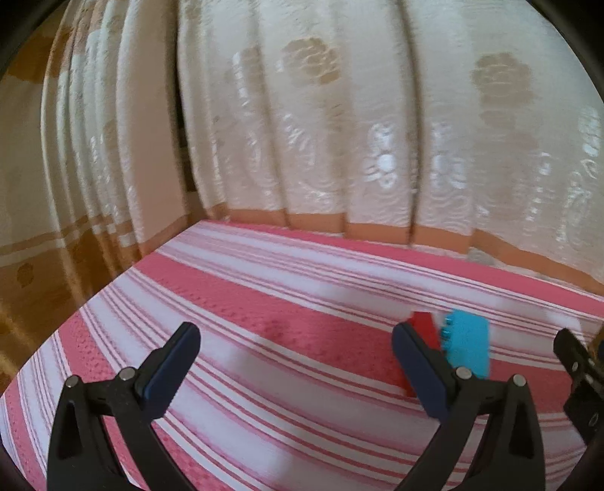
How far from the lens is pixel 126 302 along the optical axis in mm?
238

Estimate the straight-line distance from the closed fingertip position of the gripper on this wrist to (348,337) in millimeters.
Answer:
82

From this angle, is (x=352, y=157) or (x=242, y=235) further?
(x=242, y=235)

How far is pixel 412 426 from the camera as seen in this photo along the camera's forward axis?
0.112m

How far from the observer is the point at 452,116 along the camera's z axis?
170 millimetres

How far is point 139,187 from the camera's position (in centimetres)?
29.9

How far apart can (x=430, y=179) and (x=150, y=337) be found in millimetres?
357

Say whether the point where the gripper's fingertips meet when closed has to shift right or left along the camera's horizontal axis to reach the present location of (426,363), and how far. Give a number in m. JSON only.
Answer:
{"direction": "right", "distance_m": 0.049}

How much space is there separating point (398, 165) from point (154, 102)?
39.7cm

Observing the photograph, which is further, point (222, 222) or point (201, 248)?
point (222, 222)

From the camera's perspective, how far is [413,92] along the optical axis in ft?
0.591

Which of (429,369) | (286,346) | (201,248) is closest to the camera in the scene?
(429,369)

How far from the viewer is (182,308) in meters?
0.229

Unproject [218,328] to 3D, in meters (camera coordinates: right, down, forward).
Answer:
(-0.074, 0.067, 0.206)

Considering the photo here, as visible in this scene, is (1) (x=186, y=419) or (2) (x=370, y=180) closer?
(1) (x=186, y=419)

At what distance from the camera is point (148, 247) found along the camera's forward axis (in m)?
0.346

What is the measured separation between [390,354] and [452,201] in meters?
0.198

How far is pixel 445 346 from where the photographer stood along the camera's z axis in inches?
5.30

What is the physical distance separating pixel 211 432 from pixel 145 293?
0.679ft

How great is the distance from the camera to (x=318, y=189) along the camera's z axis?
0.321m

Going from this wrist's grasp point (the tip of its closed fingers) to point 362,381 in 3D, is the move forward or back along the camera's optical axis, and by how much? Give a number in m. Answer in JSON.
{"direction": "forward", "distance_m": 0.021}

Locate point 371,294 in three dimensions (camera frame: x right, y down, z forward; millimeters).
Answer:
(80, 39, 233)

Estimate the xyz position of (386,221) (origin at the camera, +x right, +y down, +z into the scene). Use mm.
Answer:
(123, -50, 293)

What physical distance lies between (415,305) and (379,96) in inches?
9.08

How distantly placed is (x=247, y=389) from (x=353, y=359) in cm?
8.6

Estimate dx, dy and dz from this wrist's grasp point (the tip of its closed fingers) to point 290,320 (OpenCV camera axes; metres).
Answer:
(-0.005, 0.024, 0.080)

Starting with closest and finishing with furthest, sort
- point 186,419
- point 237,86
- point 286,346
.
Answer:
point 186,419, point 286,346, point 237,86
